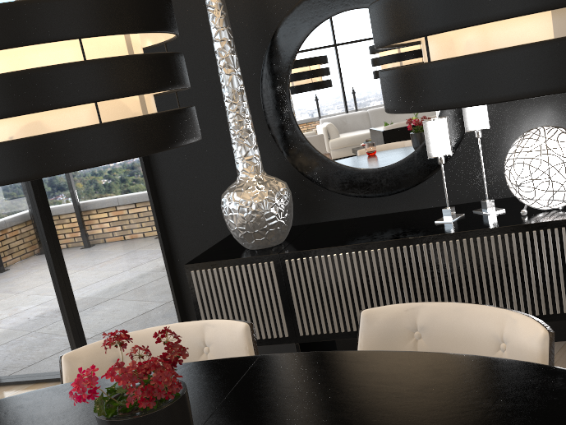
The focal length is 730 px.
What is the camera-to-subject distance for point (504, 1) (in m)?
0.86

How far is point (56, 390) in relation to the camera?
211cm

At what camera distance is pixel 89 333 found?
14.5 ft

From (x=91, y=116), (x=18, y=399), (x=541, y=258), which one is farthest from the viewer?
(x=541, y=258)

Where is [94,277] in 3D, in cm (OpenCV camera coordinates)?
(-110, 38, 431)

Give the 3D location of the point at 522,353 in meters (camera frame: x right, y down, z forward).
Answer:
(0.60, 0.35, 1.78)

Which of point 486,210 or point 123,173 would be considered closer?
point 486,210

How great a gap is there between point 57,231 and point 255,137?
1.54 metres

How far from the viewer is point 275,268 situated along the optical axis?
10.9 ft

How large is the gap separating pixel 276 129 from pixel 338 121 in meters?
0.33

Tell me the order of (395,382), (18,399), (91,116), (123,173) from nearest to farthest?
(91,116) < (395,382) < (18,399) < (123,173)

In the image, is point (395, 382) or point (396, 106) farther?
point (395, 382)

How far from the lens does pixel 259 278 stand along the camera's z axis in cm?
335

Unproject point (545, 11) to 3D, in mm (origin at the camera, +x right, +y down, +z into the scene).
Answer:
(310, -237, 849)

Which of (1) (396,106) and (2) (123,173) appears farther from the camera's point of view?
(2) (123,173)

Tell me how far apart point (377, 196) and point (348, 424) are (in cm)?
225

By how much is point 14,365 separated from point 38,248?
0.82m

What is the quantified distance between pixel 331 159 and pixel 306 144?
0.15 meters

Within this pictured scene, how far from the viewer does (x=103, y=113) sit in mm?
1247

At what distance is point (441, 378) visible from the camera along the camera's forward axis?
1.65 m

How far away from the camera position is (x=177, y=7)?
3810mm

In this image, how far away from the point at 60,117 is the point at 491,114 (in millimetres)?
2645

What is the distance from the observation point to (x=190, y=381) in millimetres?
1960
